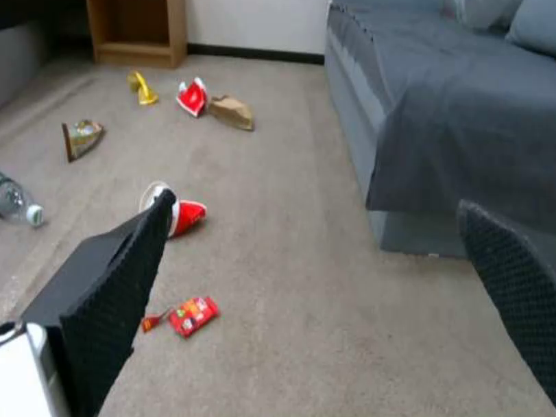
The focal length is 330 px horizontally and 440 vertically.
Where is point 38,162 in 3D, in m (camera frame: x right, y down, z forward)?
(-0.658, -0.095, 0.938)

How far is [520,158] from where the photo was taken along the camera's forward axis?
0.591 m

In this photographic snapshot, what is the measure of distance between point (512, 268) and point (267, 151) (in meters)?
1.008

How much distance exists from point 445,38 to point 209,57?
4.443 feet

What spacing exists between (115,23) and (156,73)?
0.397m

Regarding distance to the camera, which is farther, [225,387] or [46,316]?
[225,387]

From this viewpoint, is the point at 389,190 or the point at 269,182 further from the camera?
the point at 269,182

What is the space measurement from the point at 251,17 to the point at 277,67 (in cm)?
26.2

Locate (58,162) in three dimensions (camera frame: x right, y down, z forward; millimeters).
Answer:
(-608, -96, 946)

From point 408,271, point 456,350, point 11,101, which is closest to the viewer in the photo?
point 456,350

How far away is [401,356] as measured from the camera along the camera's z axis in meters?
0.532

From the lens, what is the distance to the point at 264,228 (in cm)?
77.8

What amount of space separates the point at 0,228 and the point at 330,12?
134.0 centimetres

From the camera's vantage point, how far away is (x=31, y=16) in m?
1.352

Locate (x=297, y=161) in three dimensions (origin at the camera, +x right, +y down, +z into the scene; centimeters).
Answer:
(6.3, -11.1, 104.6)

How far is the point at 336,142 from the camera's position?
46.24 inches

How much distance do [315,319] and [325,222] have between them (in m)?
0.262

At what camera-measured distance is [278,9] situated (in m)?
1.875

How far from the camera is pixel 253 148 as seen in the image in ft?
3.587

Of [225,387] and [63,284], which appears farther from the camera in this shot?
[225,387]

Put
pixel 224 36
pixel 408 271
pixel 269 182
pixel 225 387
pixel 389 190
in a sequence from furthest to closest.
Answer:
1. pixel 224 36
2. pixel 269 182
3. pixel 408 271
4. pixel 389 190
5. pixel 225 387

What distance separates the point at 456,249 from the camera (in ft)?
2.356

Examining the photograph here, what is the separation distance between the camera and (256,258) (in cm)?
70.0
